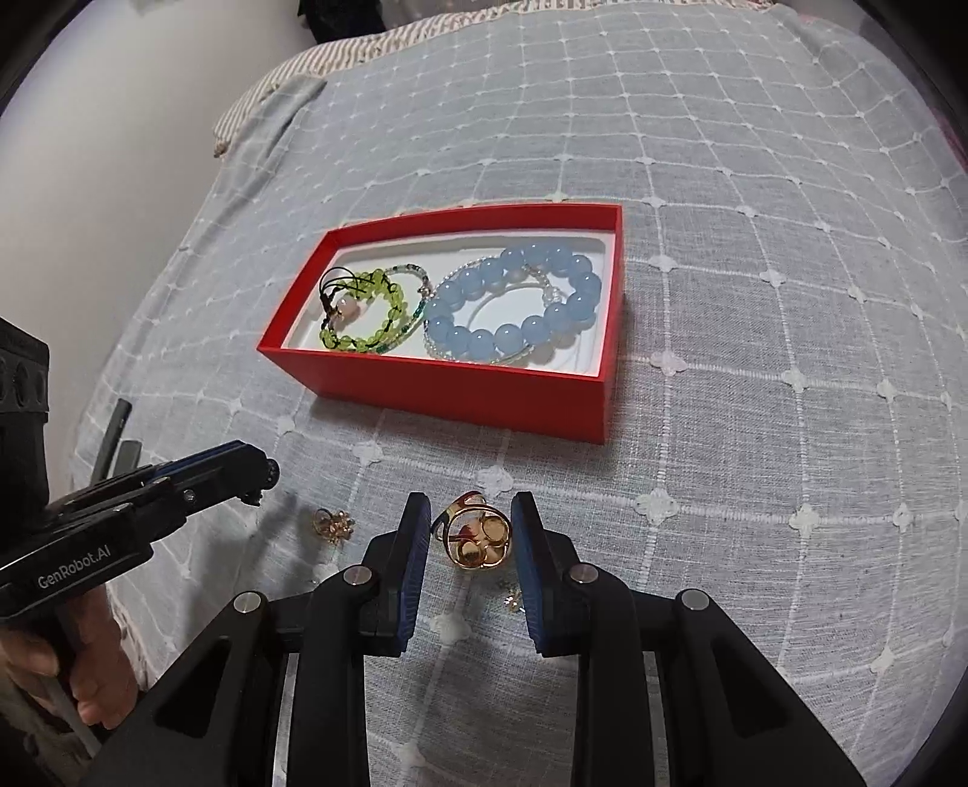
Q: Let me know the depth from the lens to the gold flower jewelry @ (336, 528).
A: 18.0 cm, roughly.
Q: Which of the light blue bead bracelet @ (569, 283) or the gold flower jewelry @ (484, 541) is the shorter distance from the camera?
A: The closer one is the gold flower jewelry.
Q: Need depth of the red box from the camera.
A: About 13.4 cm.
